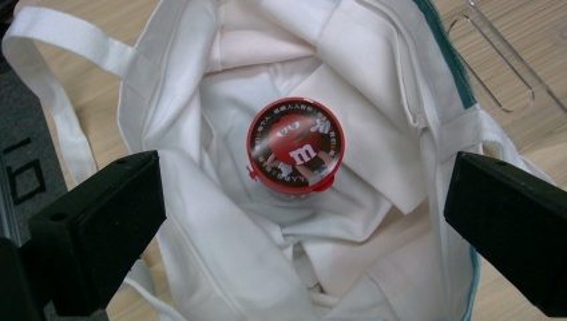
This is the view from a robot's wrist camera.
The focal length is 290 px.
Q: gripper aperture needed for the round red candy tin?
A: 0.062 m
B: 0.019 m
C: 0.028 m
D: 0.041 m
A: A
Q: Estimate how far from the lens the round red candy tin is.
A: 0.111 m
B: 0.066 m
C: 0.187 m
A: C
